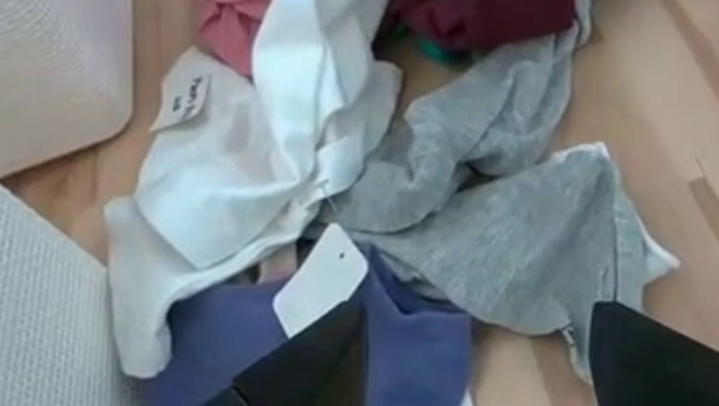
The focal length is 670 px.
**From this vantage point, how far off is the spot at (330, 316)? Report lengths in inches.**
About 4.0 inches

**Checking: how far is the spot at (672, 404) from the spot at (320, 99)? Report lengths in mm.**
About 267 millimetres

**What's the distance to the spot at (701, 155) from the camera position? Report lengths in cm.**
About 29.1 centimetres

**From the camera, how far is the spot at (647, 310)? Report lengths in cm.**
About 26.6 centimetres

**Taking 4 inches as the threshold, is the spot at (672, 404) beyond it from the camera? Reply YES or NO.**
NO

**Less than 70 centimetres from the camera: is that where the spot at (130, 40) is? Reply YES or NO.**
YES

